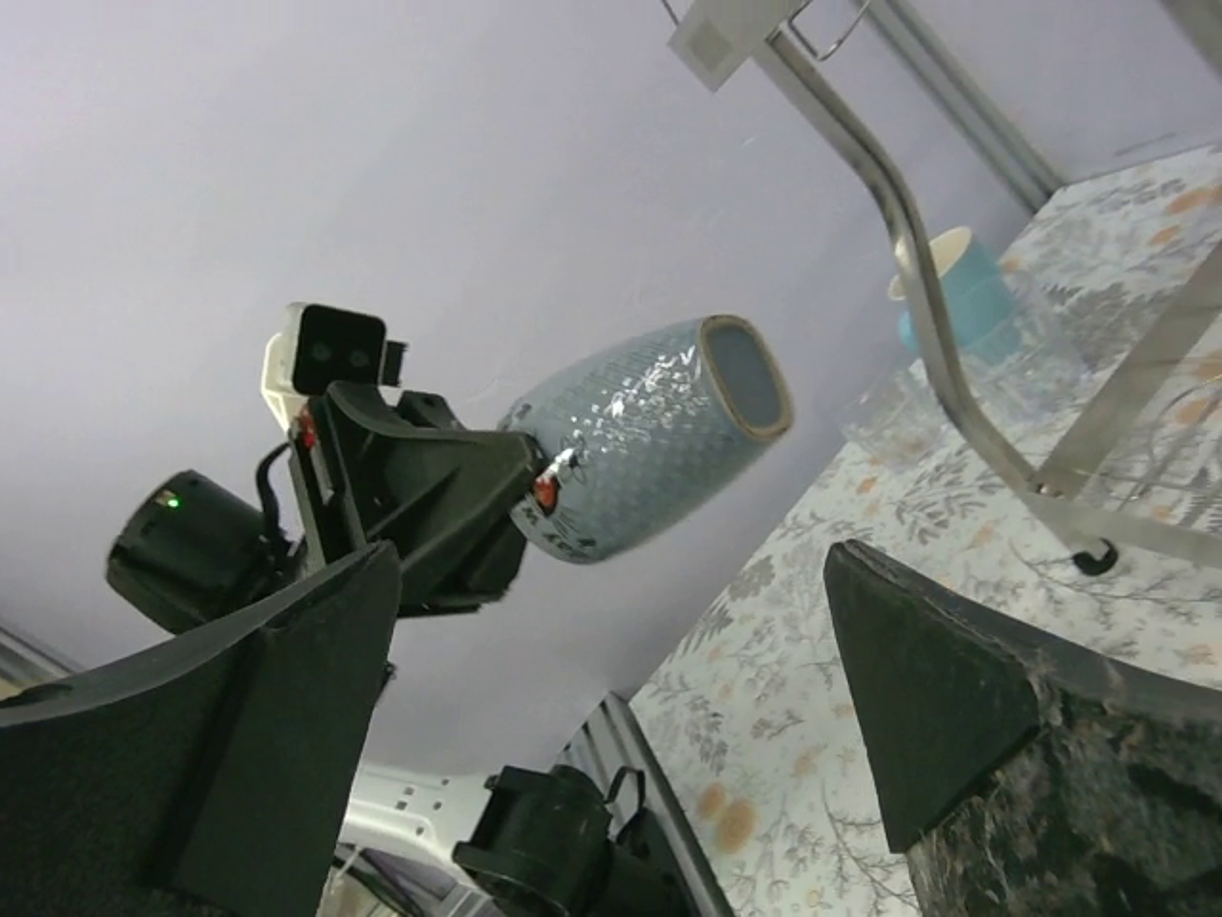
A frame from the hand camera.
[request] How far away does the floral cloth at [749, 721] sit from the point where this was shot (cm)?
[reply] 58.7 cm
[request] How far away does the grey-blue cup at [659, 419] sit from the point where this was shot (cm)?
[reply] 22.2 cm
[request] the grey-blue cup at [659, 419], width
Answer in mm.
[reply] 59 mm
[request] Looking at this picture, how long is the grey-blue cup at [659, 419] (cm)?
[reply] 8.8 cm
